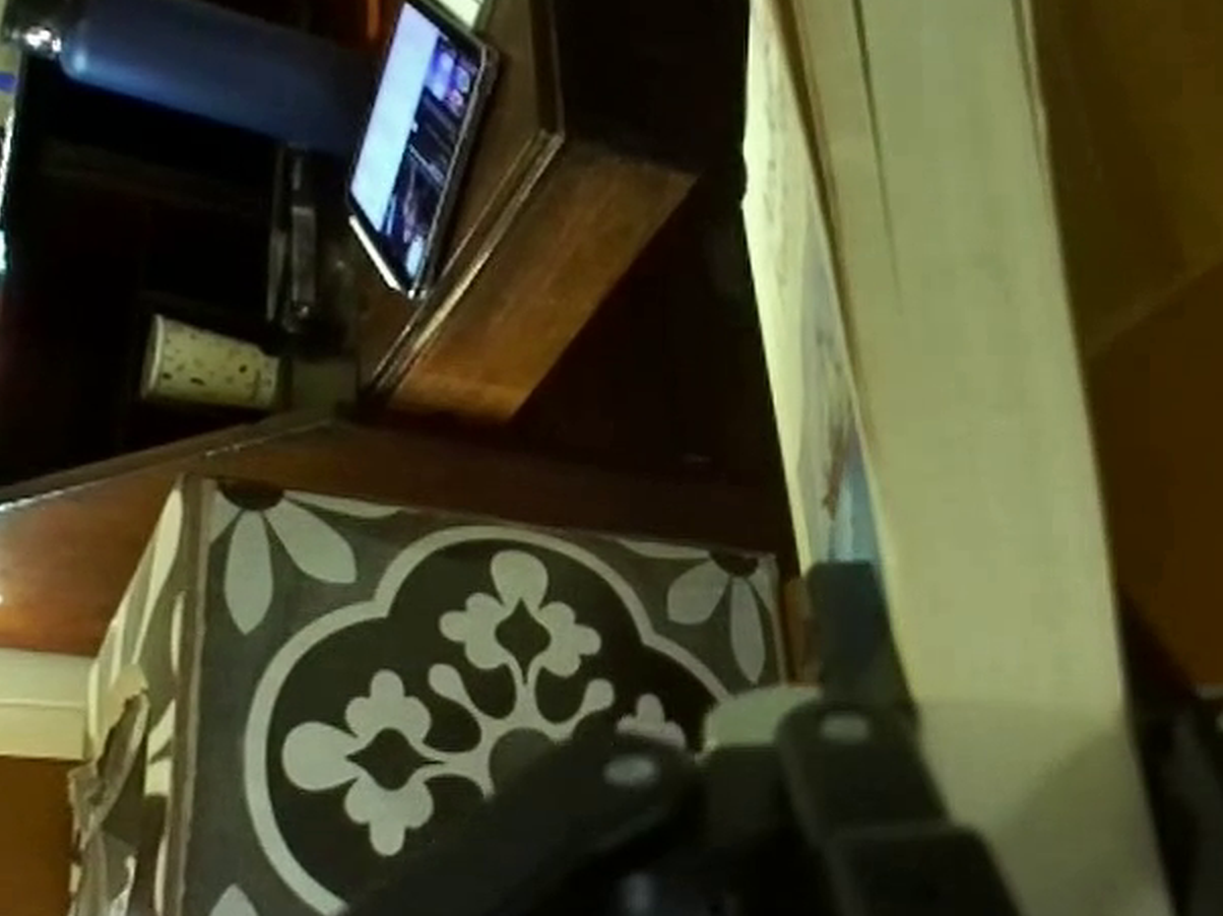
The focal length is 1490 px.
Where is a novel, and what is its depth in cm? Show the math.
Position in the image: (970, 350)
Edge pixels: (853, 384), (1076, 338)
Apparent size = sqrt((1076 - 853)^2 + (384 - 338)^2) = 228 px
Real size: about 2.1 cm
Distance from the camera = focal length * real size / apparent size = 1490 * 2.1 / 228 = 13.7 cm
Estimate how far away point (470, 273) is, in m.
1.054
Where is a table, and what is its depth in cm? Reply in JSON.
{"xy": [563, 275], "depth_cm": 106.3}
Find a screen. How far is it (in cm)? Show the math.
Position in the image: (421, 147)
Edge pixels: (379, 271), (454, 20)
Apparent size = sqrt((454 - 379)^2 + (271 - 20)^2) = 262 px
Real size: about 19.4 cm
Distance from the camera = focal length * real size / apparent size = 1490 * 19.4 / 262 = 110.3 cm
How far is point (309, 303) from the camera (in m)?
1.344
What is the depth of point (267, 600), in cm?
26.8
